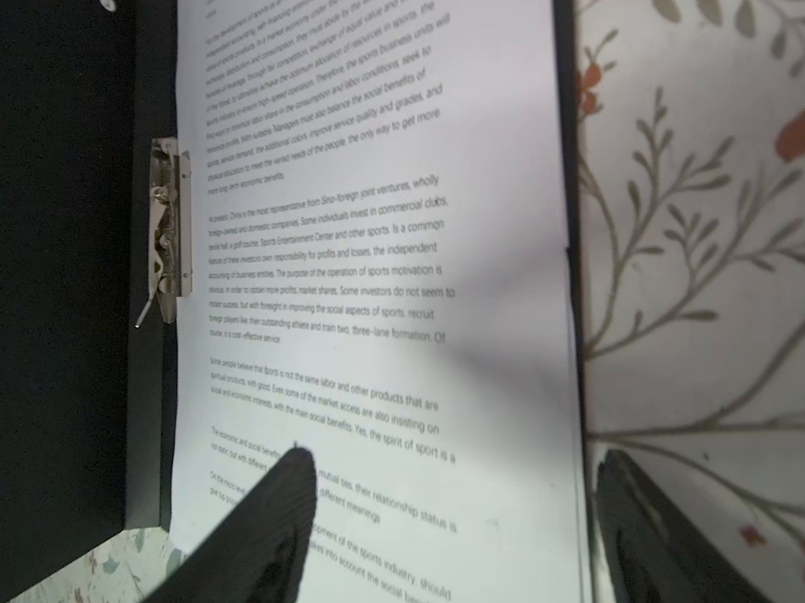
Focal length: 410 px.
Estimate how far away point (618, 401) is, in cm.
9.7
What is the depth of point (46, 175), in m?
0.198
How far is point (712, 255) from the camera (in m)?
0.088
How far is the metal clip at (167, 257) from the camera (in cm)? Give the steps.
Physical size ≈ 8.6 cm
Endpoints: (162, 318), (178, 147)
Apparent size = sqrt((178 - 162)^2 + (318 - 147)^2) = 172 px
Depth = focal length * physical size / apparent size = 410 * 8.6 / 172 = 20.5 cm
